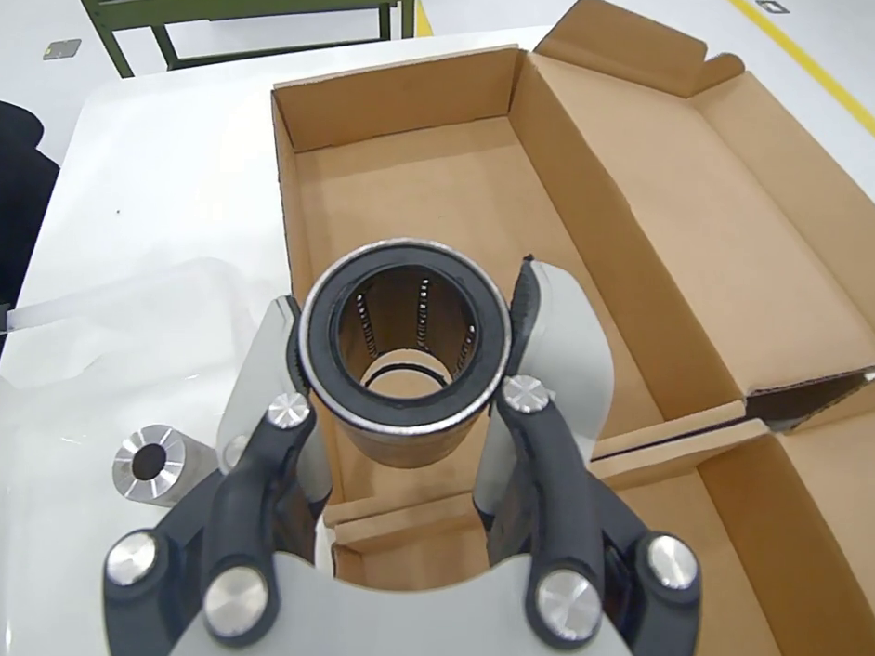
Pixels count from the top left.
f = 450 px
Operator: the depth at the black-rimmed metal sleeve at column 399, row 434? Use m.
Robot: Roughly 0.097 m.
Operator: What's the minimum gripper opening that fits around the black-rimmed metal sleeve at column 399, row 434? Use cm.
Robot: I'd put it at 5.2 cm.
